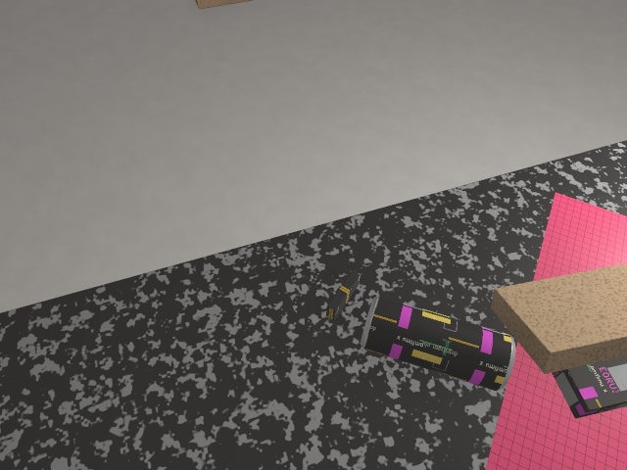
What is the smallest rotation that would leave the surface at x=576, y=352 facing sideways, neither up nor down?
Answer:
23°.
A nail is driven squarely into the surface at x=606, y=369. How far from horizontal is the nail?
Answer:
90°.
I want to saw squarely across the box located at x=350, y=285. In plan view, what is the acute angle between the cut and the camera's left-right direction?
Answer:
31°.
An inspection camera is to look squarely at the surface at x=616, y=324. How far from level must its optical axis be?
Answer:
67°.
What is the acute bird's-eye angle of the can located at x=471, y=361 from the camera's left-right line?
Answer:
18°.
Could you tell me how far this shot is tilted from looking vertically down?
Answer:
36°.
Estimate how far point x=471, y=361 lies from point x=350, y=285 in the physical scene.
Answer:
5.4 inches.
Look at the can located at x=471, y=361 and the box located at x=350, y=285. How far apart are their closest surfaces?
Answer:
1.0 inches.
